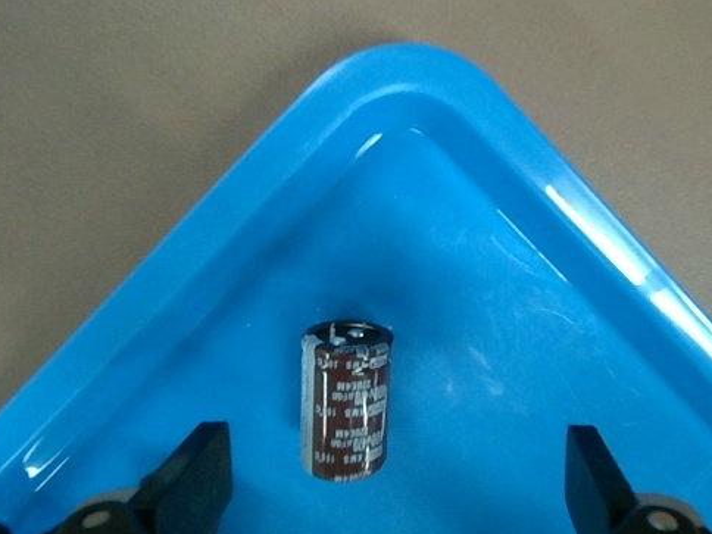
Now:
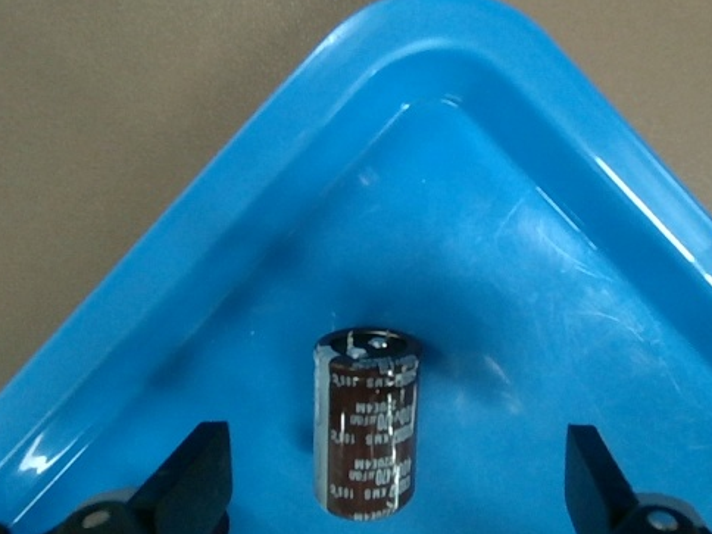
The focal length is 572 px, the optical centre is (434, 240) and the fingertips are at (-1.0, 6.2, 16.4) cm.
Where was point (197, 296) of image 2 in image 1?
[203, 293]
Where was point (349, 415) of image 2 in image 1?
[331, 392]
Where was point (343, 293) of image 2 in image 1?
[326, 290]
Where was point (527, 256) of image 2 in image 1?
[483, 261]
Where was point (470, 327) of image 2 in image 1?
[433, 319]
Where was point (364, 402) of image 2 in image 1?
[344, 381]
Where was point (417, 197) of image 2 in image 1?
[389, 210]
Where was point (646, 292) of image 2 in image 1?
[585, 294]
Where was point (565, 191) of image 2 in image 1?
[516, 210]
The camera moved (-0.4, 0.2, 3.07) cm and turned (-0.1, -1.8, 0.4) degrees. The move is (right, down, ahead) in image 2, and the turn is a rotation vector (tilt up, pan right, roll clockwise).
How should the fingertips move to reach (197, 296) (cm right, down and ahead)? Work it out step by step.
Match in image 1: (203, 293)
Lens distortion: small
With the camera's turn undone = (203, 293) rotated by (0.1, 1.8, -0.4) degrees = (224, 293)
Parallax in x = 224 − 197 = 27 px
Pixels from centre = 224 − 434 = -210 px
Depth = (focal length × move right − pixels from centre × move ahead) / parallax = (572 × (-0.4) − (-210) × 3.07) / 27 = (-228.8 − (-644.7)) / 27 = 415.9 / 27 = 15.4 cm
Right of the camera = (x − centre x) × depth / focal length = (197 − 434) × 15.4 / 572 = -6.4 cm
Down from the camera = (y − centre y) × depth / focal length = (296 − 240) × 15.4 / 572 = 1.5 cm
From the fingertips = (right, down, depth) − fingertips = (-6.4, 1.5, 15.4) − (-1.0, 6.2, 16.4) = (-5.4, -4.7, -1.0) cm
Would the fingertips close on that exact spot? no
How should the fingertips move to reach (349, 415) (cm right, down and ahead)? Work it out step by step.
Match in image 1: (331, 392)
Lens distortion: small
With the camera's turn undone = (331, 392) rotated by (0.1, 1.8, -0.4) degrees = (351, 391)
Parallax in y = 391 − 415 = -24 px
Pixels from centre = 391 − 240 = 151 px
Depth = (focal length × move down − pixels from centre × move ahead) / parallax = (572 × 0.2 − 151 × 3.07) / (-24) = (114.4 − 463.57) / (-24) = -349.17 / (-24) = 14.5 cm
Right of the camera = (x − centre x) × depth / focal length = (349 − 434) × 14.5 / 572 = -2.2 cm
Down from the camera = (y − centre y) × depth / focal length = (415 − 240) × 14.5 / 572 = 4.4 cm
From the fingertips = (right, down, depth) − fingertips = (-2.2, 4.4, 14.5) − (-1.0, 6.2, 16.4) = (-1.2, -1.8, -1.9) cm
Would the fingertips close on that exact spot? no
